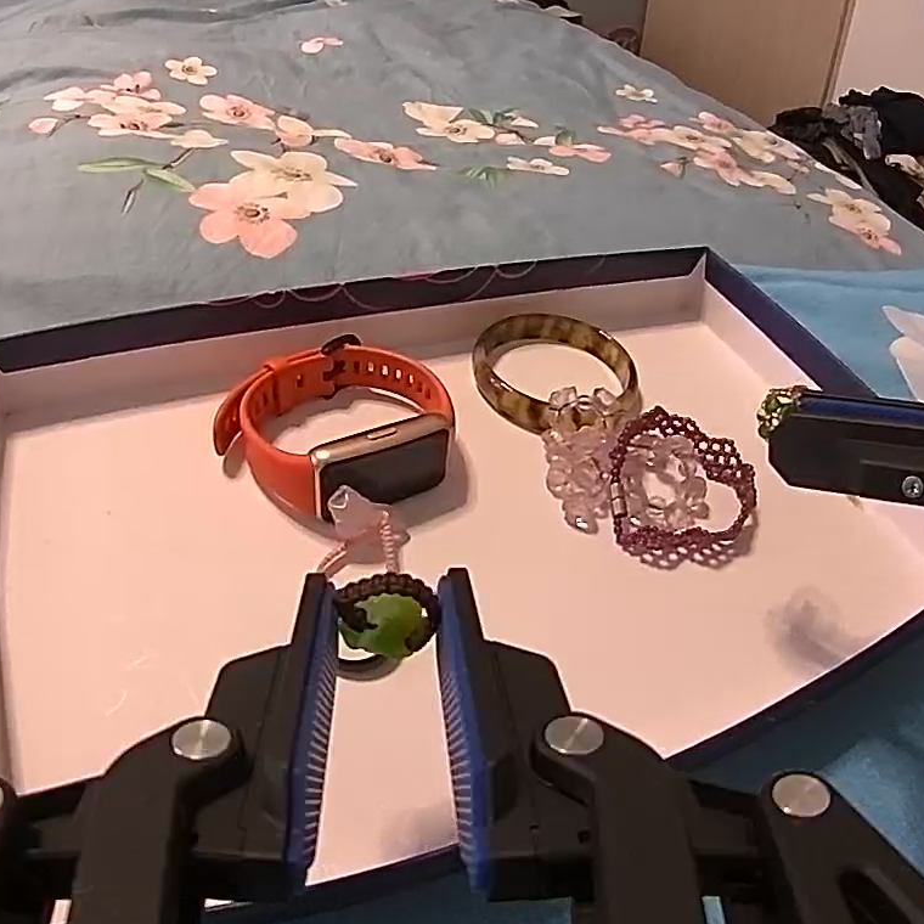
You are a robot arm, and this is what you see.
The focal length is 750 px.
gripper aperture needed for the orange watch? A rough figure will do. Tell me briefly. From the image, the width of the orange watch is estimated at 3 in.
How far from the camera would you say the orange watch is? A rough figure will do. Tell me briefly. The depth of the orange watch is 8 in.
